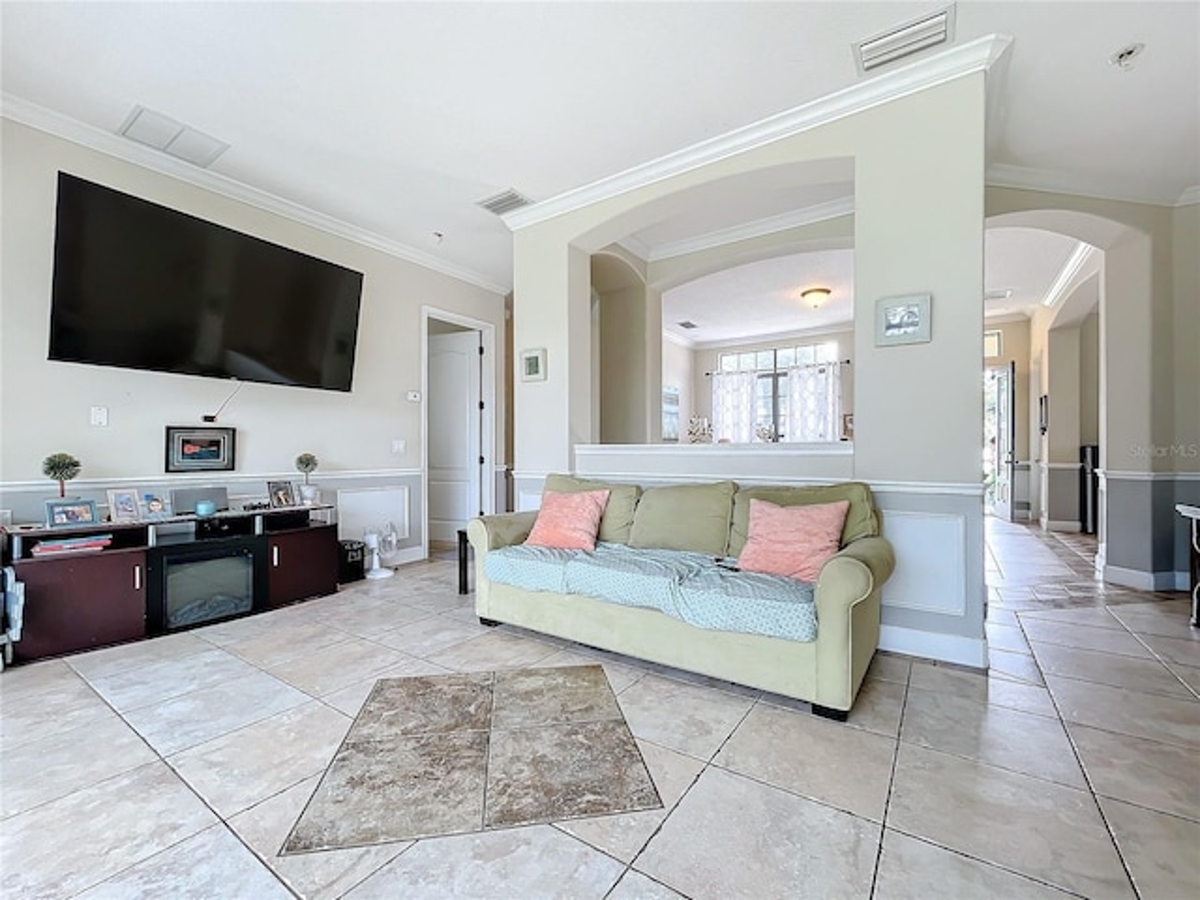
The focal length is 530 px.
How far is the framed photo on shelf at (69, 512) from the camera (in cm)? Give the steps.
Opposite edges: (45, 513), (98, 511)
Real size ~ 28.3 cm
Size in the image = sqrt((98 - 45)**2 + (513 - 511)**2) = 53 px
Distance = focal length * real size / size in the image = 530 * 28.3 / 53 = 283.0 cm
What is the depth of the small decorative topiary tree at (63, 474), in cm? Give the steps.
Opposite edges: (80, 462), (59, 495)
Real size ~ 20.7 cm
Size in the image = sqrt((80 - 59)**2 + (495 - 462)**2) = 39 px
Distance = focal length * real size / size in the image = 530 * 20.7 / 39 = 281.3 cm
